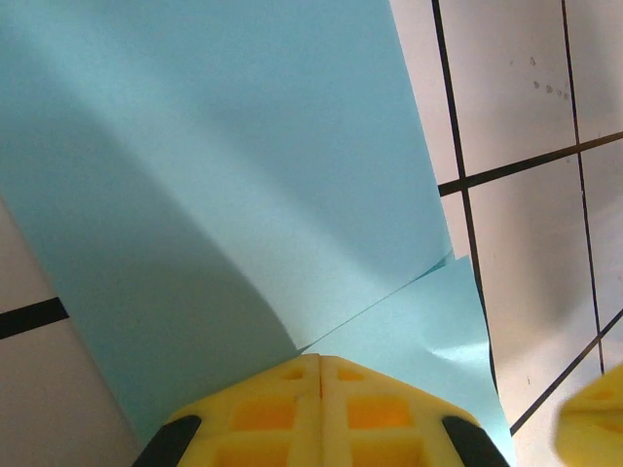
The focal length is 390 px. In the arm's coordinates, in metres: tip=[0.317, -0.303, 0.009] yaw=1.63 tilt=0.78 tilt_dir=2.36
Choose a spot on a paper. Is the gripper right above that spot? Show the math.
Paper: at (243, 146)
Going straight down, the gripper lands at: (310, 373)
Error right in the image ≈ -0.019 m
Error up in the image ≈ 0.054 m
Image right, in the arm's axes = (cos(yaw), sin(yaw)) = (cos(1.63), sin(1.63)) = (-0.059, 0.998)
Image up, in the arm's axes = (-sin(yaw), cos(yaw)) = (-0.998, -0.059)
Move = error right × image right + error up × image up = -0.019 × (-0.059, 0.998) + 0.054 × (-0.998, -0.059) = (-0.053, -0.022) m
Goal = tip + move = (0.317, -0.303) + (-0.053, -0.022) = (0.264, -0.325) m
Distance to move = √((-0.053)² + (-0.022)²) = 0.057 m
Lined up (within 0.02 m)? 0.057 ≥ 0.02, so no
